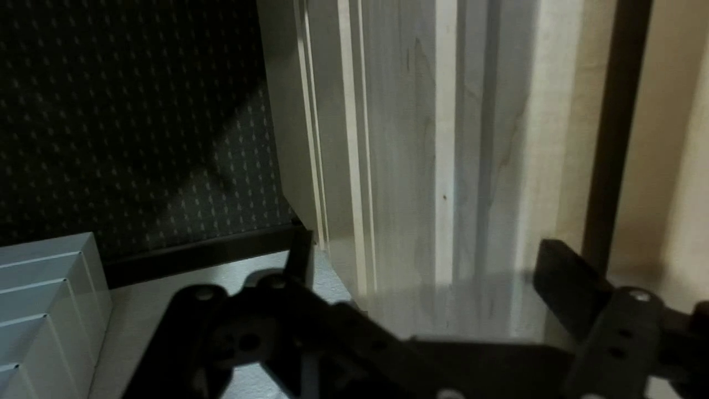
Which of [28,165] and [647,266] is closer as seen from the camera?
[647,266]

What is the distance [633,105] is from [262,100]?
2.404 ft

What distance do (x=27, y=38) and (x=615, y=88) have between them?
2.751 feet

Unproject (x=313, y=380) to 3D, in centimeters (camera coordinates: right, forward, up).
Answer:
(-1.0, 9.8, -4.3)

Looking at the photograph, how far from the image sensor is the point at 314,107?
1.467ft

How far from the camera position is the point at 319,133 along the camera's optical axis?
450mm

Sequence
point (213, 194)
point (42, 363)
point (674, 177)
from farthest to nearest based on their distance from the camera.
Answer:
point (213, 194) > point (42, 363) > point (674, 177)

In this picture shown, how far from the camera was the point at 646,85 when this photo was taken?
0.129m

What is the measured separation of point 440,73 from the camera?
204mm

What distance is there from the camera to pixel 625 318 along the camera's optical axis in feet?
0.325

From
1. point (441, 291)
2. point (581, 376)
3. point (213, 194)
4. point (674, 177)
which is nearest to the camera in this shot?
point (581, 376)

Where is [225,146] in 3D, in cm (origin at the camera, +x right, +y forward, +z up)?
(-25.9, 81.3, 11.0)

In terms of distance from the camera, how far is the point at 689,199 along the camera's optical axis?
5.05 inches

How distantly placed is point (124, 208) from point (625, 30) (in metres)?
0.856

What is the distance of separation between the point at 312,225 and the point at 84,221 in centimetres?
49.4

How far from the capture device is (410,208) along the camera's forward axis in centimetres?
26.9

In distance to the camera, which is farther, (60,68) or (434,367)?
(60,68)

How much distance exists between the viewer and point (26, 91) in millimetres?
682

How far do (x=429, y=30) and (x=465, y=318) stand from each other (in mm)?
157

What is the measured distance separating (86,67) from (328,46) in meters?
0.562

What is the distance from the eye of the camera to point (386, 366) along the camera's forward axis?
0.078 m

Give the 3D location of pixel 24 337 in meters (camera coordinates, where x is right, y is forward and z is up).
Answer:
(-0.309, 0.381, -0.128)

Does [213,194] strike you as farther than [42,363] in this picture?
Yes
